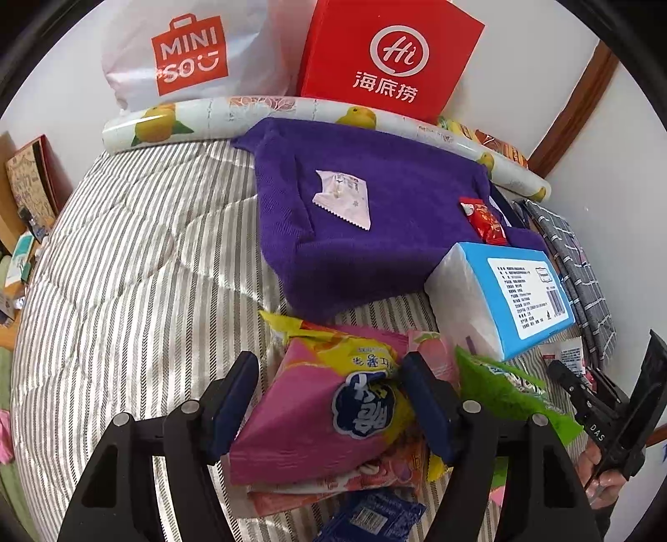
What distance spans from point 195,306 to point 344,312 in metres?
0.10

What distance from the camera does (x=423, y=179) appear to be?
30.3cm

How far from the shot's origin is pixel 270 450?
77mm

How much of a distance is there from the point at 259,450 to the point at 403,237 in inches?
8.02

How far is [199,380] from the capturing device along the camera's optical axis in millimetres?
131

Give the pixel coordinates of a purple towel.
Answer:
[374,234]

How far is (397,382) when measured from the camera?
105 millimetres

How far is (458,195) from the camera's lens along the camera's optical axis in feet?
1.00

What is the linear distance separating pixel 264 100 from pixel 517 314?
32.1 cm

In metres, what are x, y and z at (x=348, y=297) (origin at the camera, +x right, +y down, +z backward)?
(0.013, 0.005, -0.167)

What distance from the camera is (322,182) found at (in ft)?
0.76

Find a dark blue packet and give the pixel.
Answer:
[374, 517]

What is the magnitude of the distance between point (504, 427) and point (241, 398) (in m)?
0.10

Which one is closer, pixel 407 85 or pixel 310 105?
pixel 310 105

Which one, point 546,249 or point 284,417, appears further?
point 546,249

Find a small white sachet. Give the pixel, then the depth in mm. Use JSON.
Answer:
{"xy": [345, 200], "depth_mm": 208}

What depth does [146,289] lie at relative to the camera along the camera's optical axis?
0.489 ft

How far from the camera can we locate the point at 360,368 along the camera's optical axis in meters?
0.10

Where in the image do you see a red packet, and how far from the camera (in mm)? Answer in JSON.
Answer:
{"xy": [483, 221], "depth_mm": 262}

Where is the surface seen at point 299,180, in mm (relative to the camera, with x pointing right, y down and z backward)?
(-28, -104, -228)

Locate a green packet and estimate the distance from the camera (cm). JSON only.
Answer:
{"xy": [500, 396], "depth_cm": 9.6}

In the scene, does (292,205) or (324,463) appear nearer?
(324,463)
